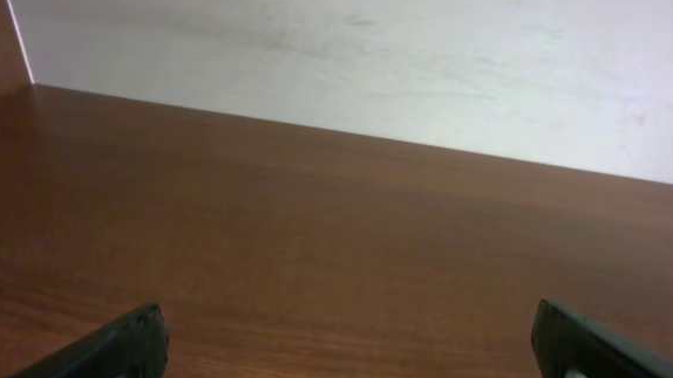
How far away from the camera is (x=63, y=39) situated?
61.6cm

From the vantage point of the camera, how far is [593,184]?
0.571 m

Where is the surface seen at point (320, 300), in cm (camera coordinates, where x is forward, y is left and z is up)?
(31.8, 1.3, -9.3)

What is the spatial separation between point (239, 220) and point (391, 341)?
0.650ft

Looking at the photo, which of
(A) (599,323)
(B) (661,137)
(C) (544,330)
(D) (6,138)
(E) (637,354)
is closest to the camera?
(E) (637,354)

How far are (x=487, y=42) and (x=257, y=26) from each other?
338mm

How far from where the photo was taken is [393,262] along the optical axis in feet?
1.212

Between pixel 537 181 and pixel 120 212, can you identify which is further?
pixel 537 181

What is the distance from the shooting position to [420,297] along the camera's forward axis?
333 millimetres

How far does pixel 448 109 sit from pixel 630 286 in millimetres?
338

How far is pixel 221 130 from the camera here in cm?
58.4

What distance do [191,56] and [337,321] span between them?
1.610 ft

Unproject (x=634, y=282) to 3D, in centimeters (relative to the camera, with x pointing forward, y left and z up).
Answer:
(38.0, -31.2, -9.8)

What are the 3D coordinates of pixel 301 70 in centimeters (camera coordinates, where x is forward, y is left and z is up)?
(59.3, 5.3, 18.4)

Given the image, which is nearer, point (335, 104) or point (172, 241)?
point (172, 241)

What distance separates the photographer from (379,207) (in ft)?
1.474

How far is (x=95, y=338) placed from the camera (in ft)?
0.246

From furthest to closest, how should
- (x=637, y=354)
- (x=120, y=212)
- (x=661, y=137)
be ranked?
(x=661, y=137) → (x=120, y=212) → (x=637, y=354)

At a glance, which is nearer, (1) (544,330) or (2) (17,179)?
(1) (544,330)

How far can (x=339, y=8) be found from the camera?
54.2 cm

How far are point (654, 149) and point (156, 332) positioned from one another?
29.25 inches

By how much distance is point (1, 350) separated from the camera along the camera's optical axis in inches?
9.99

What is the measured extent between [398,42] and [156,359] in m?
0.545
